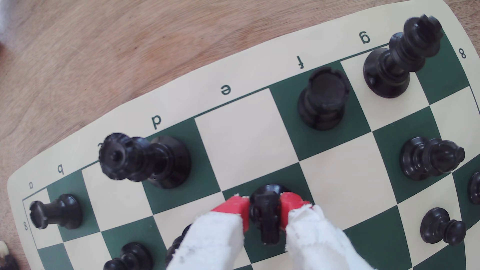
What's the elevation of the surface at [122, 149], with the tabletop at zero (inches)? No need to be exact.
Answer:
About 2 in.
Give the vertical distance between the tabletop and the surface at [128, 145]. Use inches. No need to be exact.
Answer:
About 2 in.
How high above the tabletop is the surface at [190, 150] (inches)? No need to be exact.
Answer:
About 0 in.
